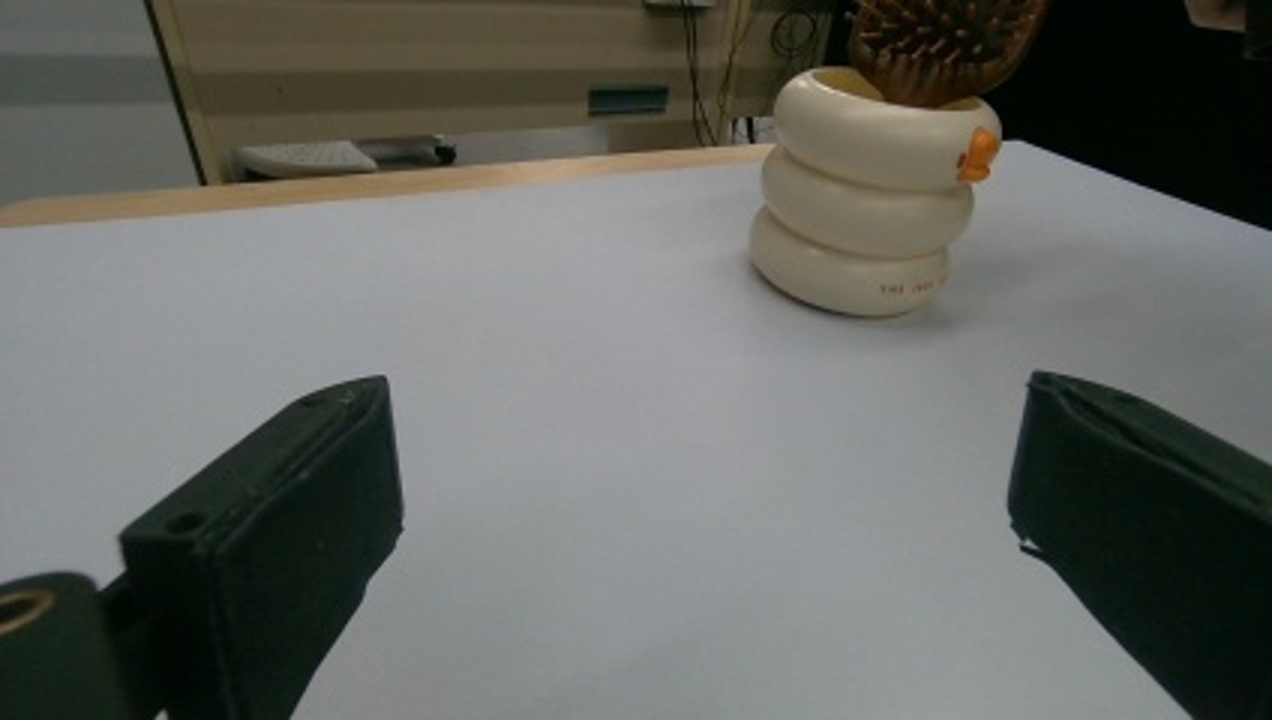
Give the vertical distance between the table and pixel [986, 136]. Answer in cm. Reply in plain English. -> It's 9 cm up.
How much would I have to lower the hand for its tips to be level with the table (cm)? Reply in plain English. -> The tips are 9 cm up.
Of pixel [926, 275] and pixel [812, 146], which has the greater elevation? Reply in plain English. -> Pixel [812, 146] is higher.
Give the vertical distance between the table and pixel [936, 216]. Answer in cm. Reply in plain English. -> It's 6 cm up.
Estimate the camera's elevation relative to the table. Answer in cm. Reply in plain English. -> The camera is at 16 cm.
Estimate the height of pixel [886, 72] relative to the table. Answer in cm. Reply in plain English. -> Its height is 11 cm.
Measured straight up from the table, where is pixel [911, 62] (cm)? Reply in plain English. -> Its height is 11 cm.
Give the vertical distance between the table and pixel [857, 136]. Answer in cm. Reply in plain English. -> Its height is 9 cm.
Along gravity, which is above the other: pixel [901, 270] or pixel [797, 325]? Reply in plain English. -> Pixel [901, 270] is higher.
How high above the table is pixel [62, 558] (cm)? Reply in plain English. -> It's 0 cm up.
